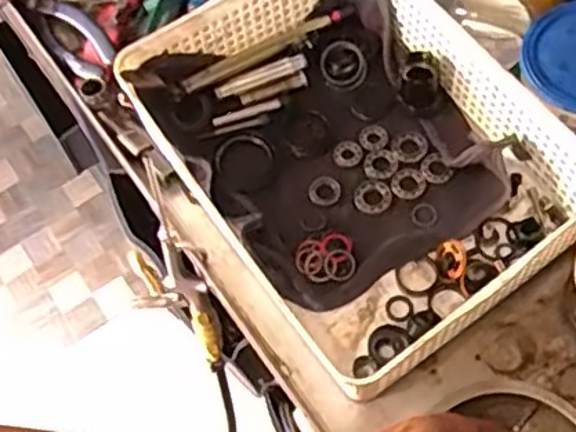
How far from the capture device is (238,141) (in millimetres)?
668

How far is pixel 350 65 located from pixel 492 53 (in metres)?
0.128

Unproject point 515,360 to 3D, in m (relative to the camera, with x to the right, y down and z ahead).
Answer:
(0.172, 0.109, 0.582)

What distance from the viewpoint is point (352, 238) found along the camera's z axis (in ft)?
2.053

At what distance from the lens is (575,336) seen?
1.896 ft

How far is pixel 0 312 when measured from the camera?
5.142 feet

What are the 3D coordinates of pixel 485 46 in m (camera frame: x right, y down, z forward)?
(0.158, -0.136, 0.626)

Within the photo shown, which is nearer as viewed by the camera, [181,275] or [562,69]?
[562,69]

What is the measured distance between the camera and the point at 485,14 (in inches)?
24.57

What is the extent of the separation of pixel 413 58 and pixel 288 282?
21.4 centimetres

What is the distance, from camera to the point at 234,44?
0.691 meters

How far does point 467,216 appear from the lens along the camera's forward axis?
0.619 meters

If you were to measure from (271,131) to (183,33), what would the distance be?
10.5 cm

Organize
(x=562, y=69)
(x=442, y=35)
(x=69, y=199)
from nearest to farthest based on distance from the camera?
(x=562, y=69) < (x=442, y=35) < (x=69, y=199)

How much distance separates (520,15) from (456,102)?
3.83 inches

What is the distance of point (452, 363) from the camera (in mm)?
581

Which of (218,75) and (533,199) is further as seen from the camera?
(218,75)

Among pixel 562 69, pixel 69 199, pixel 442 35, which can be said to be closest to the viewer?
pixel 562 69

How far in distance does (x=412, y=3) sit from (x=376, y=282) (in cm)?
24.0

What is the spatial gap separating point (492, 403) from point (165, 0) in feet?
1.523

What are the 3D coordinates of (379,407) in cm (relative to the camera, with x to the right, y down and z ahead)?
(6.7, 14.0, 57.1)

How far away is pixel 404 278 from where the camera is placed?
60.9 centimetres
